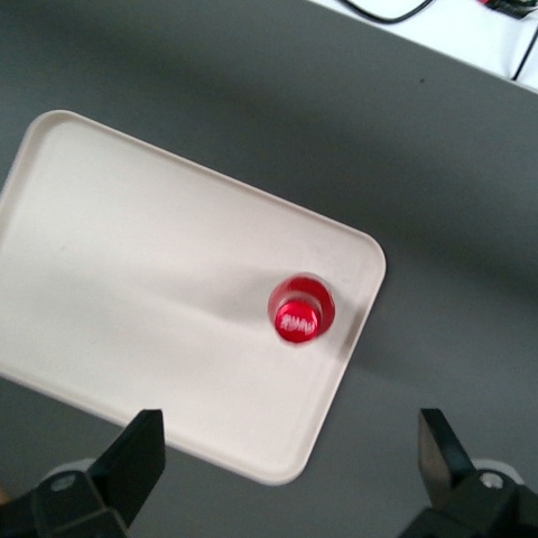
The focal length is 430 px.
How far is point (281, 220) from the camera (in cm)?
43.6
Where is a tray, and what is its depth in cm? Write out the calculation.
Location: (119, 269)
Edges: (114, 422), (218, 173)
Span in pixels = √((218 − 114)² + (422 − 173)²) = 270 px
Actual span ≈ 27.4 cm
Distance = focal length × actual span ÷ span in pixels = 430 × 27.4 ÷ 270 = 43.6 cm
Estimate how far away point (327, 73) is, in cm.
43.6
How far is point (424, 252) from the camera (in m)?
0.439
